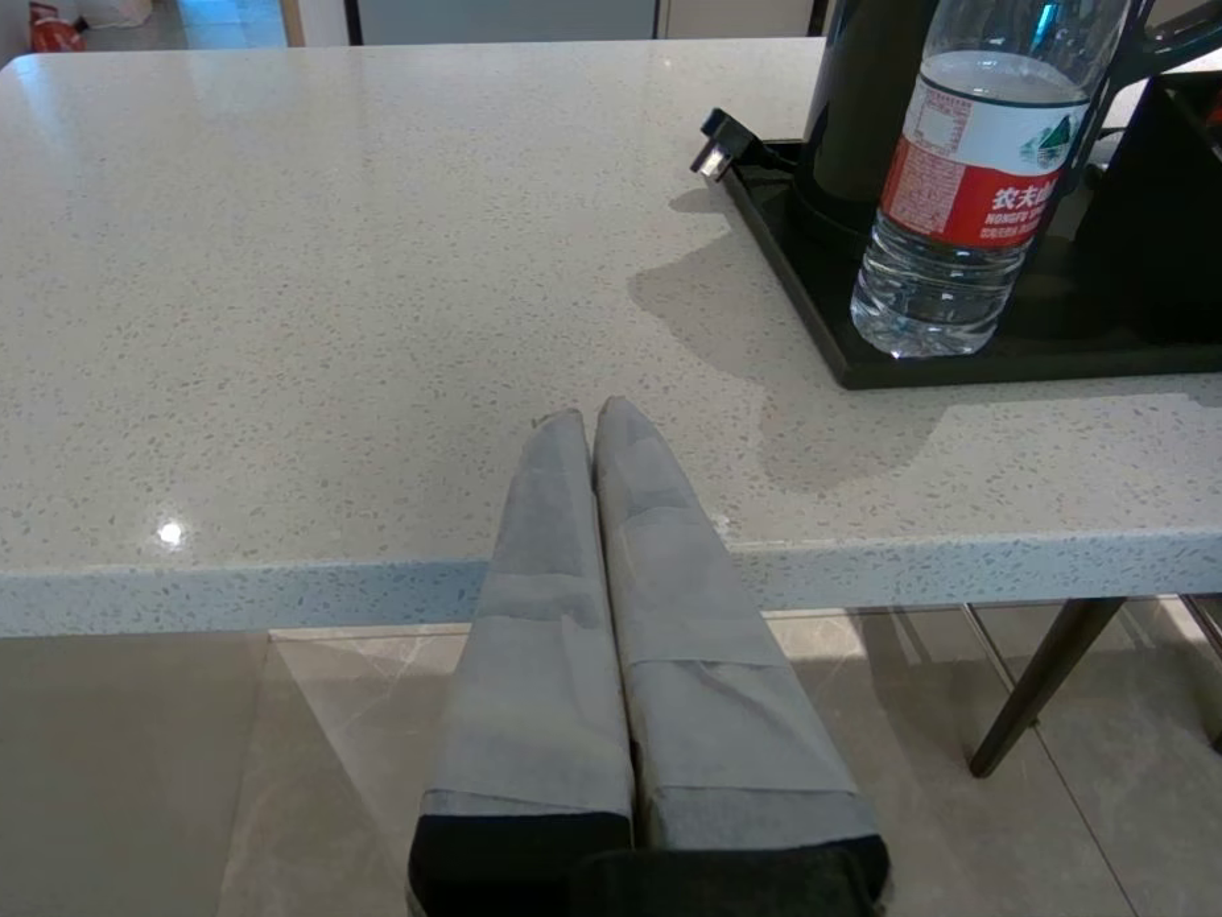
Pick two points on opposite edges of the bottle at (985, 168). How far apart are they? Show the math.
Actual size ≈ 6.2 cm
Edge pixels: (899, 138), (1052, 192)
Size in the image = √((1052 - 899)² + (192 - 138)²) = 162 px
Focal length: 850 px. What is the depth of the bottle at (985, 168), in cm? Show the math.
Depth = focal length × actual size / size in the image = 850 × 6.2 / 162 = 32.5 cm
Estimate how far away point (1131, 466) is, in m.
0.344
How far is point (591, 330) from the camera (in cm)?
41.5
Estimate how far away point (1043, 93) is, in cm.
29.9
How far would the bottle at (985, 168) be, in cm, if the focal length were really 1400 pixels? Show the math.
Depth = focal length × actual size / size in the image = 1400 × 6.2 / 162 = 53.6 cm
